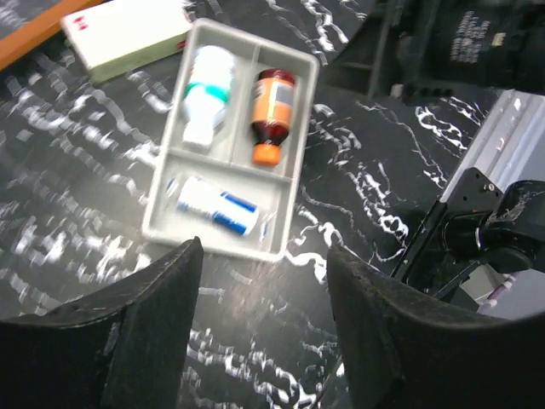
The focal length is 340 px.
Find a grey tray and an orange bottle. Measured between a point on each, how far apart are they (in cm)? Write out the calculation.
Grey tray: pixel (226, 165), depth: about 35.3 cm
Orange bottle: pixel (275, 85), depth: about 35.0 cm
Offset across the image: about 9.9 cm
Depth offset = 35.3 - 35.0 = 0.3 cm
Total distance = sqrt(offset across the image^2 + depth offset^2) = sqrt(9.9^2 + 0.3^2) = 9.9 cm
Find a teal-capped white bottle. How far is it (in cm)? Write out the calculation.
Location: (210, 77)
Edge pixels: (195, 144), (218, 47)
Size in pixels = sqrt((218 - 195)^2 + (144 - 47)^2) = 100 px
Real size: about 10.2 cm
Distance = focal length * real size / size in pixels = 340 * 10.2 / 100 = 34.7 cm
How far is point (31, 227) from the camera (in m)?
0.316
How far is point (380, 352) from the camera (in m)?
0.075
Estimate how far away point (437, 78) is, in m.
0.248
